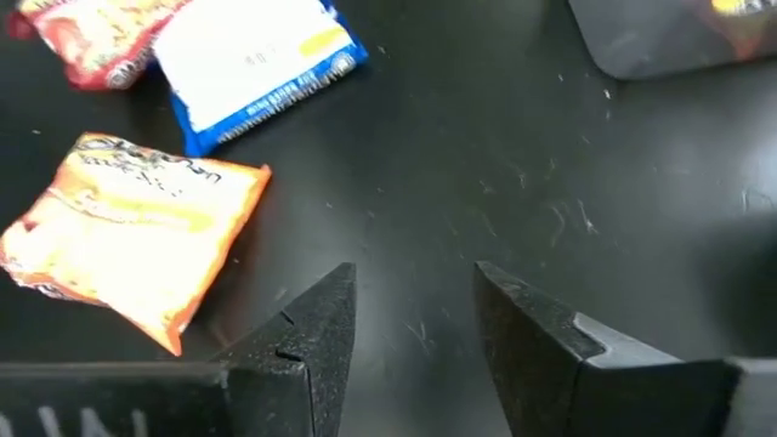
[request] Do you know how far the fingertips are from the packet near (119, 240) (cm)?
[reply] 18.8
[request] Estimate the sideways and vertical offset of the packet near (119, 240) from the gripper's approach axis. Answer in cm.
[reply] left by 15.6 and down by 3.3
